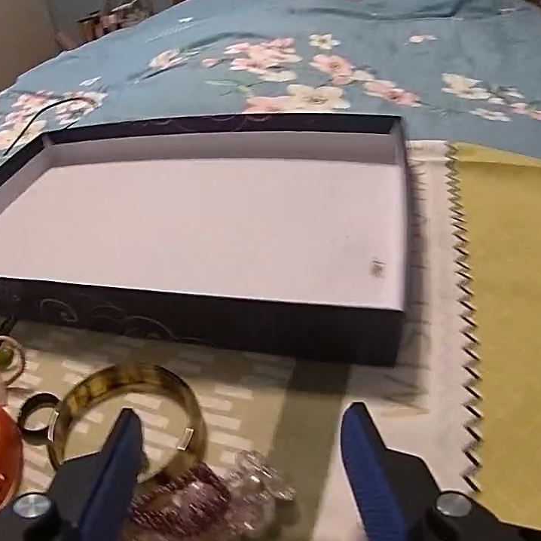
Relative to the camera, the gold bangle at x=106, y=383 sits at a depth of 19 cm.
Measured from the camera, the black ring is 19 cm away.
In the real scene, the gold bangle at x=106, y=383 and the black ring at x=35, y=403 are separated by 4 cm, point to point.
